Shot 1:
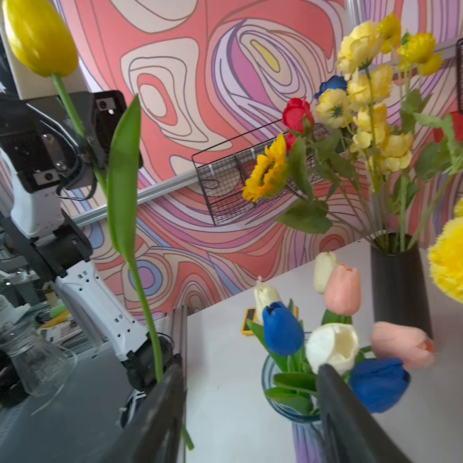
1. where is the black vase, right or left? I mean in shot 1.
Right
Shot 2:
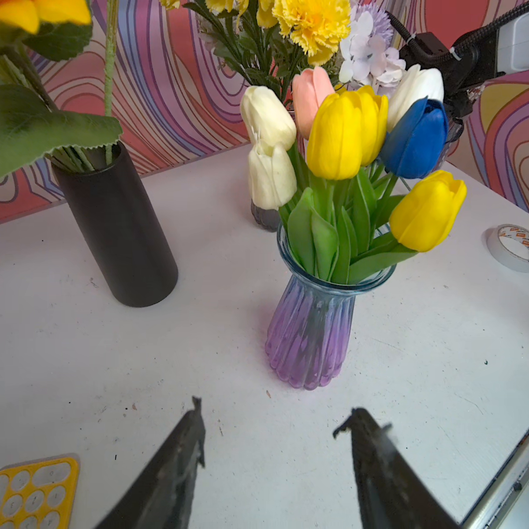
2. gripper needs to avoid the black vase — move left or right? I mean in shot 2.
Right
